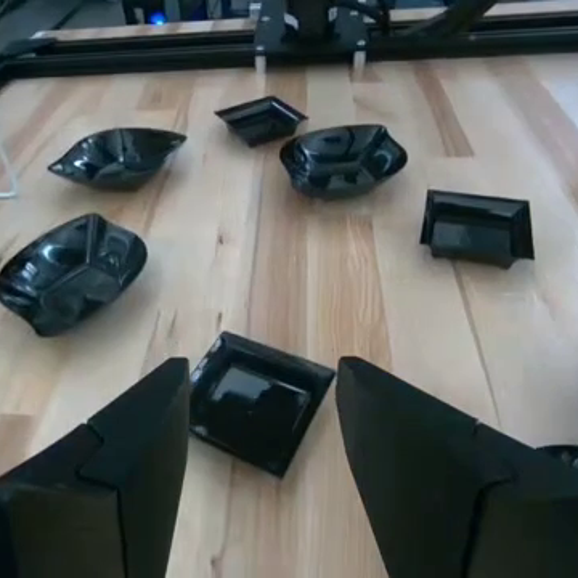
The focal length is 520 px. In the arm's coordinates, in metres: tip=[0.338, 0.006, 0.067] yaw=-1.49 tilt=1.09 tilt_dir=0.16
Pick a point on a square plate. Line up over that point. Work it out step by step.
Square plate: pixel (254, 400)
Going straight down, the gripper lands at: (297, 556)
Offset right in the image: about -0.013 m
Offset up in the image: about 0.068 m
Image right, in the arm's axes = (cos(yaw), sin(yaw)) = (cos(-1.49), sin(-1.49)) = (0.081, -0.997)
Image up, in the arm's axes = (-sin(yaw), cos(yaw)) = (0.997, 0.081)
Move = offset right * image right + offset up * image up = -0.013 * (0.081, -0.997) + 0.068 * (0.997, 0.081) = (0.067, 0.018) m
Goal = tip + move = (0.338, 0.006) + (0.067, 0.018) = (0.405, 0.024) m
Length of the move = sqrt(0.067^2 + 0.018^2) = 0.069 m
Already lined up (within 0.02 m)? 0.069 >= 0.02, so no
